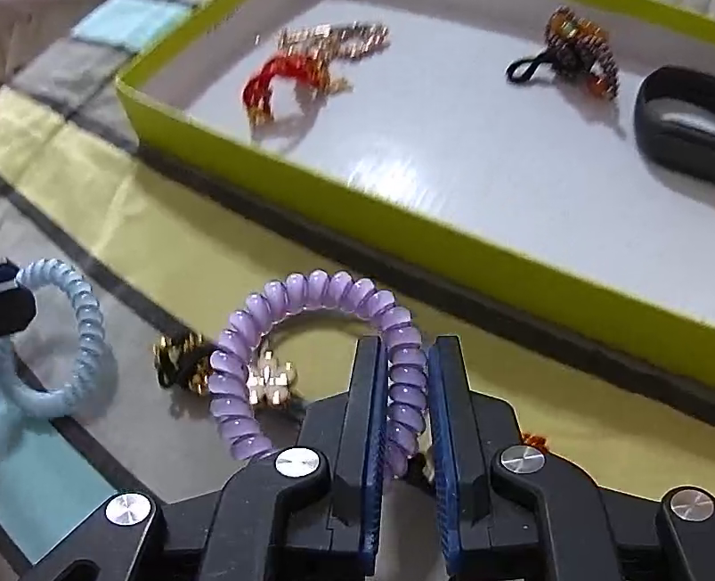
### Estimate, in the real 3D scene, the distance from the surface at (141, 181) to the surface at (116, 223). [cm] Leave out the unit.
2

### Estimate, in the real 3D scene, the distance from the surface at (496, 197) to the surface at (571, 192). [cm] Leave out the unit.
3

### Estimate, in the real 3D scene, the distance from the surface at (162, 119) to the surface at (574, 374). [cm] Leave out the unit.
17

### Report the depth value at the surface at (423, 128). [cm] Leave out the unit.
21

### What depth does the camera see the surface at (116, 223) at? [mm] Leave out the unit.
207

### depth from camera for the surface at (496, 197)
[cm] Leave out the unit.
19

